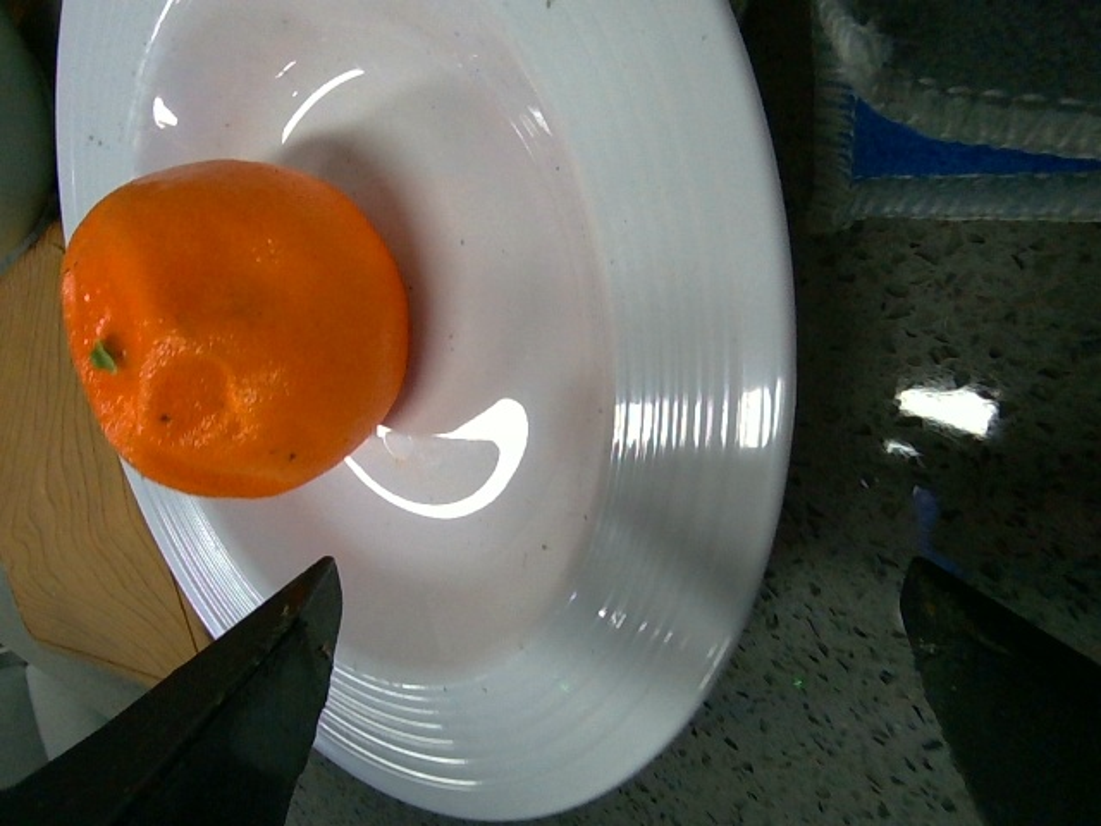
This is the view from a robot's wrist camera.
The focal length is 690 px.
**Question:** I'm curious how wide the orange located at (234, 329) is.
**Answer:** 0.071 m.

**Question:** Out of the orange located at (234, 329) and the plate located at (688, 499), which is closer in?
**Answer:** The plate.

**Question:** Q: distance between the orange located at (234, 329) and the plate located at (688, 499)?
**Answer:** 0.088 m.

